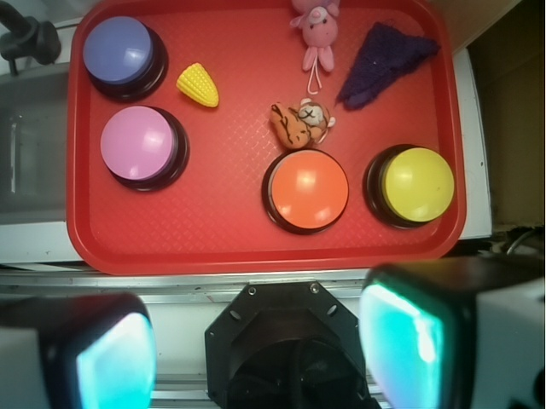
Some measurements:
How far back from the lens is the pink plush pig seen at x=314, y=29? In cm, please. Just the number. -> 27.3
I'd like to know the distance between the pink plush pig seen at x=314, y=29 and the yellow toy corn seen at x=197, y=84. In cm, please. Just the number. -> 12.9
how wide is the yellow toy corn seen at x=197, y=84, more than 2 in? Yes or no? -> No
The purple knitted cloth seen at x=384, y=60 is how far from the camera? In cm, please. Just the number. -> 27.5
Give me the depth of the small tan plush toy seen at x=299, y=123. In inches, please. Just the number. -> 10.4
